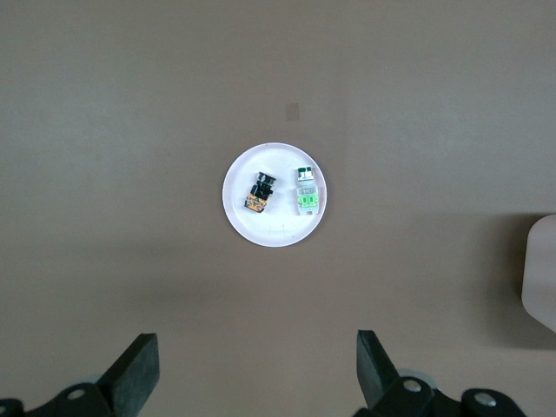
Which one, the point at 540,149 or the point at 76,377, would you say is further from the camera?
the point at 76,377

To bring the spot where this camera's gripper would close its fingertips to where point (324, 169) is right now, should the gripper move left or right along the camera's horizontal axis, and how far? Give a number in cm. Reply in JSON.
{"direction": "right", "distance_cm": 8.9}

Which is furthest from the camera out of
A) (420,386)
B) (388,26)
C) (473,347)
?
(473,347)

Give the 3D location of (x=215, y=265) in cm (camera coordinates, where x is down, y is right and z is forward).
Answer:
(9.9, -12.2, 62.6)

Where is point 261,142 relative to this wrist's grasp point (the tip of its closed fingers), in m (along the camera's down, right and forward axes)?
(-0.186, -0.025, 0.438)

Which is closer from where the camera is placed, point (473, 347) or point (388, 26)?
point (388, 26)

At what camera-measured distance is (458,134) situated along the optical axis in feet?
1.950

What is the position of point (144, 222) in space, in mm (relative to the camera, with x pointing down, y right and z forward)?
(19, -251, 621)

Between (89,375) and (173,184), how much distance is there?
413 mm

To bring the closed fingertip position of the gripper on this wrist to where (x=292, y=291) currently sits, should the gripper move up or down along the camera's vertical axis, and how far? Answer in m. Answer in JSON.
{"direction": "down", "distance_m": 0.085}

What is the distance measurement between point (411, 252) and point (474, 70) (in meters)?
0.338

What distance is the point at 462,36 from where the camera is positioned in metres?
0.577

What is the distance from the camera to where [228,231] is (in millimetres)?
619

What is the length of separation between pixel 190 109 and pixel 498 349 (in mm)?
725

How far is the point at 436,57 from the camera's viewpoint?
0.582 m

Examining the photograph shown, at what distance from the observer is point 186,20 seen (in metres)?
0.583

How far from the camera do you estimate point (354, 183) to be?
606mm

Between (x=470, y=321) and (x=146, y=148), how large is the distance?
681mm

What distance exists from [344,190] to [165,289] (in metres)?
0.381

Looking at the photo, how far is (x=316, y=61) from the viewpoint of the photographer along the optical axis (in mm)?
586

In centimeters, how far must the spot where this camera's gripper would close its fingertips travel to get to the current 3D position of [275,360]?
52.8

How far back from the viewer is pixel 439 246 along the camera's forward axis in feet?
2.018

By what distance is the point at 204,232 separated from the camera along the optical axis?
0.620 metres

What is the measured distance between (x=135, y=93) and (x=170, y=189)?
18.2cm

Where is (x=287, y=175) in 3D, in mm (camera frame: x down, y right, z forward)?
(-67, 12, 606)

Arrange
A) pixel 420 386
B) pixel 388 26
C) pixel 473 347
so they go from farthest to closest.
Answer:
pixel 473 347 → pixel 388 26 → pixel 420 386
